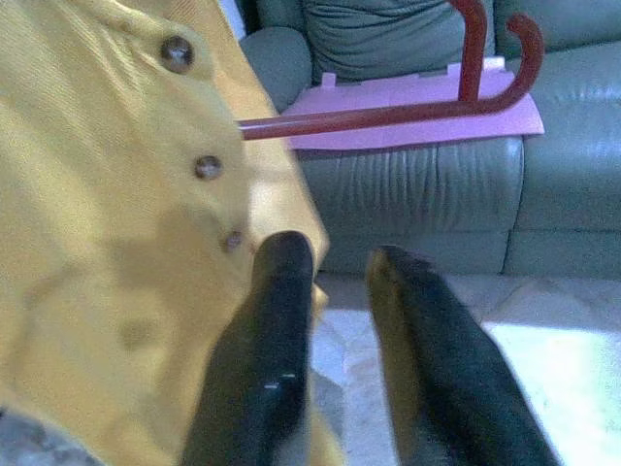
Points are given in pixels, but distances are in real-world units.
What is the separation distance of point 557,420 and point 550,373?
0.09 m

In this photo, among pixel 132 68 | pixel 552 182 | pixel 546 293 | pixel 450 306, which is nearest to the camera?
pixel 450 306

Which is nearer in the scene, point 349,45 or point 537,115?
point 537,115

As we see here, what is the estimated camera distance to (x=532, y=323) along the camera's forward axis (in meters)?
0.88

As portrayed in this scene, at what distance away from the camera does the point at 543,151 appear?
2.246ft

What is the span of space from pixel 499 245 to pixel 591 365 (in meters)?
0.30

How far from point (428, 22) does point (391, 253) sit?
1090 millimetres

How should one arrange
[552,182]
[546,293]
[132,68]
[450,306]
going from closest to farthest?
[450,306], [132,68], [552,182], [546,293]

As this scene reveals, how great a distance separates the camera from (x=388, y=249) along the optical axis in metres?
0.10

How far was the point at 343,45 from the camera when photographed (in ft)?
3.56

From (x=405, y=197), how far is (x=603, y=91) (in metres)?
0.43

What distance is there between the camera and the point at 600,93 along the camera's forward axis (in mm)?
742

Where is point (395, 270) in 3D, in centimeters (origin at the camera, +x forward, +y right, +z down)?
(8.6, 1.8, 0.9)

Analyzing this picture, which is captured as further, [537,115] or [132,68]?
[537,115]

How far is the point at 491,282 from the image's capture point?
0.97 m

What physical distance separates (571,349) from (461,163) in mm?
474

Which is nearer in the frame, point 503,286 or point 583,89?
point 583,89

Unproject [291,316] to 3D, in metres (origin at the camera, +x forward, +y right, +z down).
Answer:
(0.065, -0.004, 0.014)

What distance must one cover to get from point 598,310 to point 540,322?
0.12 metres

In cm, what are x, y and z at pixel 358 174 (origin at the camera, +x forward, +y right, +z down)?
(76.8, 8.8, -11.0)

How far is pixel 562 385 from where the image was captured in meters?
0.78

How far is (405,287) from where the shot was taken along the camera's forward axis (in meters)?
0.08

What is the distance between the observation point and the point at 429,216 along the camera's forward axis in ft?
2.55
